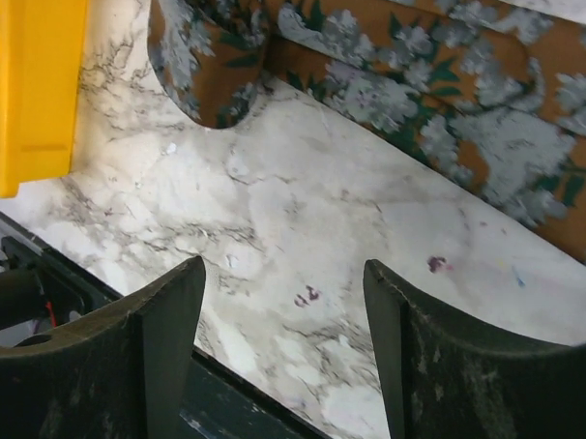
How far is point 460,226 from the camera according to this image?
0.18 metres

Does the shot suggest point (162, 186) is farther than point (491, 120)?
Yes

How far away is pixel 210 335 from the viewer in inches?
11.77

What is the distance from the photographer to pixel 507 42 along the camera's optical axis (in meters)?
0.15

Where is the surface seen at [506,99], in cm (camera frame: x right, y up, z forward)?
(8.5, 4.8, 14.9)

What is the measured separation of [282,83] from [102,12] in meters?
0.19

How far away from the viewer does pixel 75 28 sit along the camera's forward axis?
31.1 cm

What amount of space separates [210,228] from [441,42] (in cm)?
18.9

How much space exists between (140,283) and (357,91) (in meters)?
0.26

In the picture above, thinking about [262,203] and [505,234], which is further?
[262,203]

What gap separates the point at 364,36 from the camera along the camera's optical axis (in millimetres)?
179

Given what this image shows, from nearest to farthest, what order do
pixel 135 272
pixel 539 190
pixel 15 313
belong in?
pixel 539 190
pixel 135 272
pixel 15 313

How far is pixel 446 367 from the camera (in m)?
0.07

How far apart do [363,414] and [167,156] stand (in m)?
0.23

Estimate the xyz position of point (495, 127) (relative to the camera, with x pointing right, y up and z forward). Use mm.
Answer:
(86, 39, 158)

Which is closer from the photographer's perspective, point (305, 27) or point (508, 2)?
point (508, 2)

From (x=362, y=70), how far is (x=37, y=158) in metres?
0.30

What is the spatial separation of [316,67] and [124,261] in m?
0.26

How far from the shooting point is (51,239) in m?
0.43

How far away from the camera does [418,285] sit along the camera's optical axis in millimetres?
196

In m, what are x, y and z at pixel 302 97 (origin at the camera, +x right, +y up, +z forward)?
(0.005, 0.070, 0.215)

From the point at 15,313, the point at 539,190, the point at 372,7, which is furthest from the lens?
the point at 15,313

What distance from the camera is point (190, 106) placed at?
0.19 metres
